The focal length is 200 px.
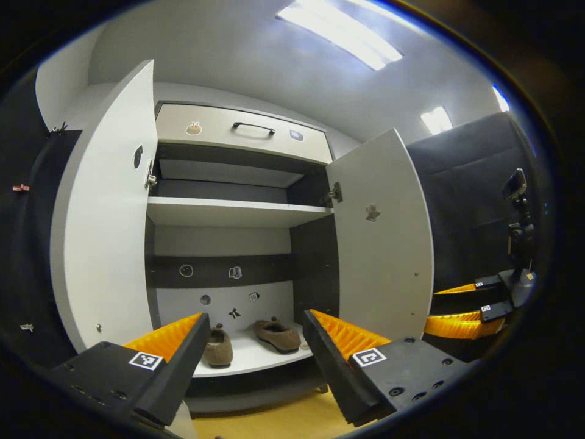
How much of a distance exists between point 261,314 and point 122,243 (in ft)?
1.924

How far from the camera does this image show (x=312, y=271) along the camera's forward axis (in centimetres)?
60.4

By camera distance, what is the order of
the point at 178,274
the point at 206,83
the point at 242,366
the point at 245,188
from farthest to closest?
the point at 206,83 > the point at 245,188 > the point at 178,274 > the point at 242,366

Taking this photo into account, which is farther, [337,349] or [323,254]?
[323,254]

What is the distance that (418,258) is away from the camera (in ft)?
0.994

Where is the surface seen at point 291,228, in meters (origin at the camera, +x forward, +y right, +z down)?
(0.734, -0.003, 0.040)

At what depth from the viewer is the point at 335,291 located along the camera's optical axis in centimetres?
50.3

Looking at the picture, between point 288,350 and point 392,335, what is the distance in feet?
0.890

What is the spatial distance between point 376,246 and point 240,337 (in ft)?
1.754

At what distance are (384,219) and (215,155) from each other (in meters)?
0.439

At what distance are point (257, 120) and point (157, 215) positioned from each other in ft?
1.344

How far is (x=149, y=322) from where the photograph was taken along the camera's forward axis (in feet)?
0.765

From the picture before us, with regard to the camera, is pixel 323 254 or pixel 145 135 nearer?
pixel 145 135

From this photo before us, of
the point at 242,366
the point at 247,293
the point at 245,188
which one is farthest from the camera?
the point at 245,188

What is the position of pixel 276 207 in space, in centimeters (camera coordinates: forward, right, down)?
(45.3, -3.6, -3.2)

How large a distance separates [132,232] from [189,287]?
39.5 centimetres

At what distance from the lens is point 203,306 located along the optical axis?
526 millimetres

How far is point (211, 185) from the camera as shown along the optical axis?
0.632 metres

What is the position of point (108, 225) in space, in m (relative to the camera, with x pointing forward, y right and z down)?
(0.126, -0.177, 0.006)

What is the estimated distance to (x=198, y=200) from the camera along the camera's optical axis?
363mm

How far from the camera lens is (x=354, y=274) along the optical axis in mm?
446

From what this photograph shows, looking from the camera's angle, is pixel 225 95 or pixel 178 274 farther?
pixel 225 95

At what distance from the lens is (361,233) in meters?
0.440
